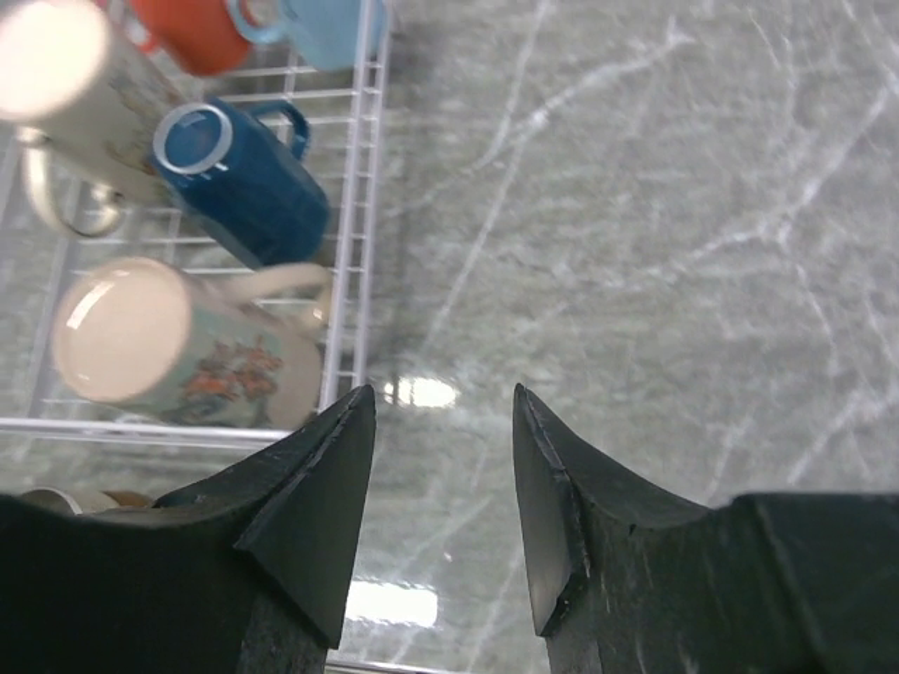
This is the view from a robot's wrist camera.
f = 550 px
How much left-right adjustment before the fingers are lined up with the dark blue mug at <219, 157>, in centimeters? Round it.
left by 14
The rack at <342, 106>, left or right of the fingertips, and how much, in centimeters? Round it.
left by 11
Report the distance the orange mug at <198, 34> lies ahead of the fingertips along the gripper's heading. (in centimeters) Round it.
38
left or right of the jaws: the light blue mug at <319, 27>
left
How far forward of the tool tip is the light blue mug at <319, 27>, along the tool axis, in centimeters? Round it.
37
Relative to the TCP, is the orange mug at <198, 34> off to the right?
nope
